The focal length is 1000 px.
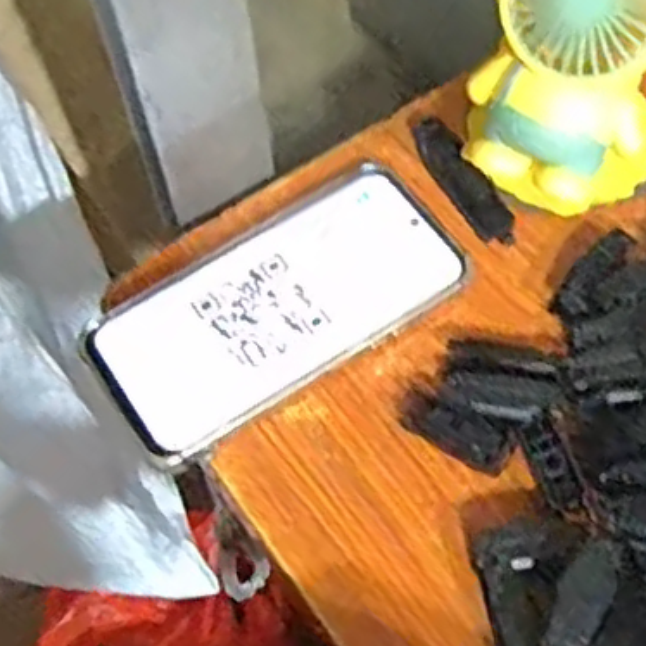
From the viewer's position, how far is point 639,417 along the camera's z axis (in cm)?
39.7

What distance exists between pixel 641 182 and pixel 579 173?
3.71 inches

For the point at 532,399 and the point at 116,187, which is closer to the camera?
the point at 532,399

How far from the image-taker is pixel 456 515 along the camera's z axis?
1.329ft

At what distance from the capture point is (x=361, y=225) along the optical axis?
463 millimetres

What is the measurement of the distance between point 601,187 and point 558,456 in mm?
147

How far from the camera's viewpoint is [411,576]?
39.2 cm

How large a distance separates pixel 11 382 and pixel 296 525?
0.33m

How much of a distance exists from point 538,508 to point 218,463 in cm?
13.3

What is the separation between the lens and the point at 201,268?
1.511ft

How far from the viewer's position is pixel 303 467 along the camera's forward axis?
419 mm

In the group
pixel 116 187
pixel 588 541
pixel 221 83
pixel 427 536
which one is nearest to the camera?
pixel 588 541

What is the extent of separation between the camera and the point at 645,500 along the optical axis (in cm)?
37.3

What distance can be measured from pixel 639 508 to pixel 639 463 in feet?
0.07

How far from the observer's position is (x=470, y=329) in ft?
1.46

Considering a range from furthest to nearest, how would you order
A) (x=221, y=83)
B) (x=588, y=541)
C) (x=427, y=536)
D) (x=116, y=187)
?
(x=116, y=187)
(x=221, y=83)
(x=427, y=536)
(x=588, y=541)

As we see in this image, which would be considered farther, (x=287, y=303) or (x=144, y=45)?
(x=287, y=303)

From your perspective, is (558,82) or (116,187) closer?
(558,82)

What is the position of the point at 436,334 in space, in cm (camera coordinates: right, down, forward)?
(5.0, 0.5, 44.6)

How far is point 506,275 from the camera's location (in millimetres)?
463

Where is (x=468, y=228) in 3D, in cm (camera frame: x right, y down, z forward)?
(6.9, -4.4, 47.7)

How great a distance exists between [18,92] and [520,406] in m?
0.37

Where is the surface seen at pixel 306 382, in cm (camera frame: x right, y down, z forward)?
(-0.7, 2.6, 43.2)
